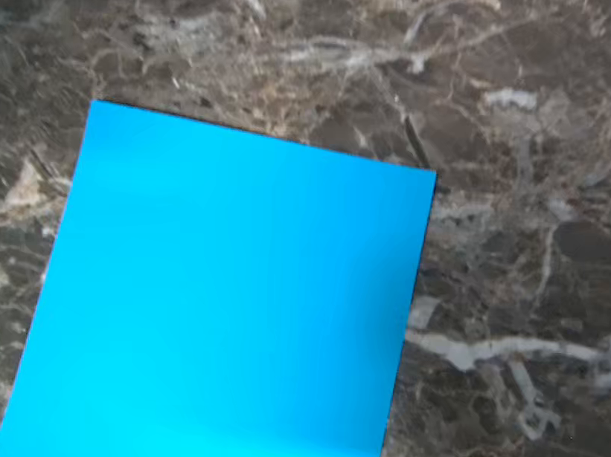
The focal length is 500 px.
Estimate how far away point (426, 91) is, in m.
0.161
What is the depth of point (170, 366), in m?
0.159
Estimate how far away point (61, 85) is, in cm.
17.7
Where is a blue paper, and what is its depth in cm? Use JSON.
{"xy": [209, 365], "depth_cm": 15.7}
